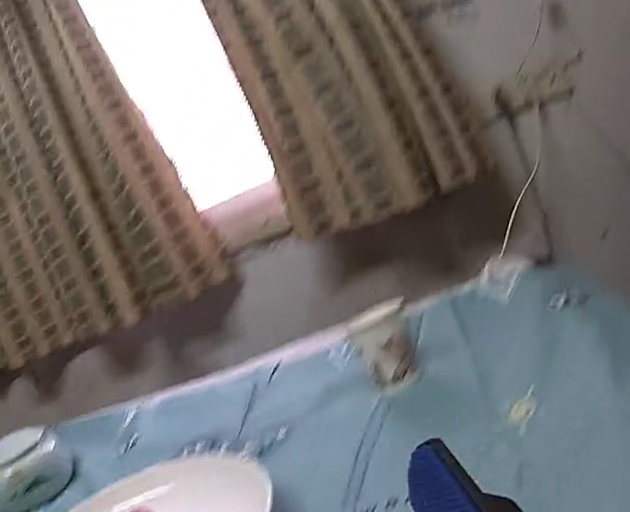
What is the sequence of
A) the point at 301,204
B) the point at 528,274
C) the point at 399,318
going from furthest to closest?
the point at 301,204, the point at 528,274, the point at 399,318

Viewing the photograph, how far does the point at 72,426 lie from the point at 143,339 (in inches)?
19.34

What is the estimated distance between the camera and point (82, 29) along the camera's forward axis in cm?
105.3

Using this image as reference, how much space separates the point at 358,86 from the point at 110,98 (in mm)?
571

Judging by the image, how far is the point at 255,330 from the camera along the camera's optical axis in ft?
4.054

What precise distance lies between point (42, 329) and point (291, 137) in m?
0.847

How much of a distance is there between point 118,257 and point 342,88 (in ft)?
2.027

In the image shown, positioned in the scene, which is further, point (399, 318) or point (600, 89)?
point (600, 89)

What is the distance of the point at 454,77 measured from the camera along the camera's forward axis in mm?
1020

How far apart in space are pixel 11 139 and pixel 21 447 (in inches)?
35.30

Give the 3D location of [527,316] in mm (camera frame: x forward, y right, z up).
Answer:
(512, 234, -60)

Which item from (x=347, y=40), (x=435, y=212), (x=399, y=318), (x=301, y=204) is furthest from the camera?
(x=435, y=212)

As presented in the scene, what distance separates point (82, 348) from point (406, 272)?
0.890 m

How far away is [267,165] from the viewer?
1.171m

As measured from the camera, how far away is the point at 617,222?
1110 mm

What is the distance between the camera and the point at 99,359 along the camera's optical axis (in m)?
1.275

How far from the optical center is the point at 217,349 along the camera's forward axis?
124.8 cm

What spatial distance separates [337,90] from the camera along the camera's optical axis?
3.205 feet

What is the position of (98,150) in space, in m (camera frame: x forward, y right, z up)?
(1.090, -0.499, 0.258)

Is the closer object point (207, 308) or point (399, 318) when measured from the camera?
point (399, 318)

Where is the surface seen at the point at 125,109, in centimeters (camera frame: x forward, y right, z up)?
(108.8, -43.0, 35.4)

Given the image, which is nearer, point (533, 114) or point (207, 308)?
point (533, 114)

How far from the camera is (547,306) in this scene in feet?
1.665
